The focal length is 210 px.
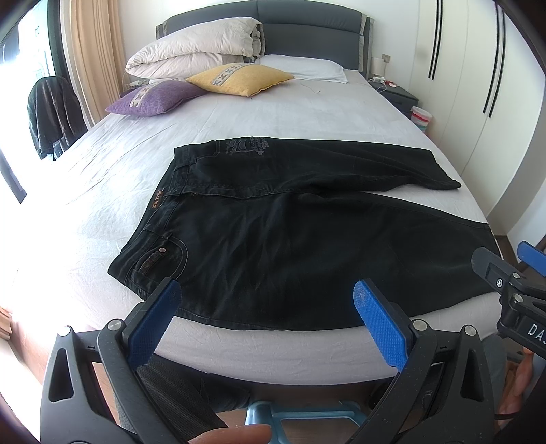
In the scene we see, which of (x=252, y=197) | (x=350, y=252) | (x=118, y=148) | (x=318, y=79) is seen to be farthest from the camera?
(x=318, y=79)

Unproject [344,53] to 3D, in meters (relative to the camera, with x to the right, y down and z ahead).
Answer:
(0.771, -1.698, 1.508)

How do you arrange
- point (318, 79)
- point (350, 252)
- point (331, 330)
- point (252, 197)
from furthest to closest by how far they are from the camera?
1. point (318, 79)
2. point (252, 197)
3. point (350, 252)
4. point (331, 330)

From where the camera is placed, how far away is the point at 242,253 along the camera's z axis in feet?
1.112

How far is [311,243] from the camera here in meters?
0.346

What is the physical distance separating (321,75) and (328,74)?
2.73 inches

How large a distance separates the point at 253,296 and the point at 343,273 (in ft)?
0.473

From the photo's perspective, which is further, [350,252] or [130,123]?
[130,123]

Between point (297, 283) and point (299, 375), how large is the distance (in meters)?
0.139

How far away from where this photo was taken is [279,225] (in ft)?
1.216

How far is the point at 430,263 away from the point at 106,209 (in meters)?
0.738

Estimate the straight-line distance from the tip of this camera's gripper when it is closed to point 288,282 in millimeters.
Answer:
186

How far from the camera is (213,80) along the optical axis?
0.926 meters

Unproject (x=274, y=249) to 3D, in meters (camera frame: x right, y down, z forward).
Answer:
(0.012, 0.045, 0.343)

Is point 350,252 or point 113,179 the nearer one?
point 350,252

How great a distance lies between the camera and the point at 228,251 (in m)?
0.342

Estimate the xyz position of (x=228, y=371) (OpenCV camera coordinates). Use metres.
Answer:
(-0.054, 0.207, 0.235)

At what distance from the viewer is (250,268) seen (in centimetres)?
32.0

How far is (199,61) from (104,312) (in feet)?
5.634

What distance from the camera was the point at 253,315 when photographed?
27.5 centimetres

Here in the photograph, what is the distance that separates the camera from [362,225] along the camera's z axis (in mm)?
360

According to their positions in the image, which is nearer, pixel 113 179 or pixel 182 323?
pixel 182 323

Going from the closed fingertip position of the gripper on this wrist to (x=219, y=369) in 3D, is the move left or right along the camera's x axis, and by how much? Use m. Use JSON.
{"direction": "left", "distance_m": 0.067}

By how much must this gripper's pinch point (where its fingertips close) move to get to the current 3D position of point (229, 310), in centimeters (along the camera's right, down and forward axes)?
(-5.5, 9.2, 15.0)

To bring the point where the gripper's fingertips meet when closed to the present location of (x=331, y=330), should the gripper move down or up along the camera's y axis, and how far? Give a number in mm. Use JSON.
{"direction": "down", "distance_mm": 117}

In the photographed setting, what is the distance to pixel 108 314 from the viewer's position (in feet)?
0.857

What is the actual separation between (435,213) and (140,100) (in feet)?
4.263
